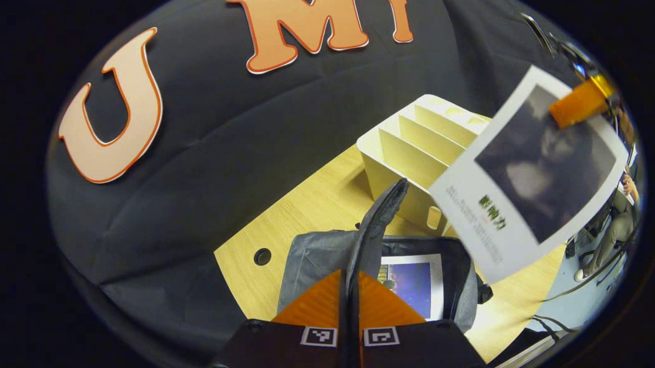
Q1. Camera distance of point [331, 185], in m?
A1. 0.63 meters

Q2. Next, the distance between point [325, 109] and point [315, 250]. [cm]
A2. 43 centimeters

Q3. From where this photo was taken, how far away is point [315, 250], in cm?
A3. 42 centimeters

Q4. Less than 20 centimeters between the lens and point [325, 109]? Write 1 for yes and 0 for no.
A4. 0

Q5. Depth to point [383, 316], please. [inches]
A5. 3 inches

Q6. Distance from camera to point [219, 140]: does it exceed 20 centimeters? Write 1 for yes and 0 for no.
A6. 1

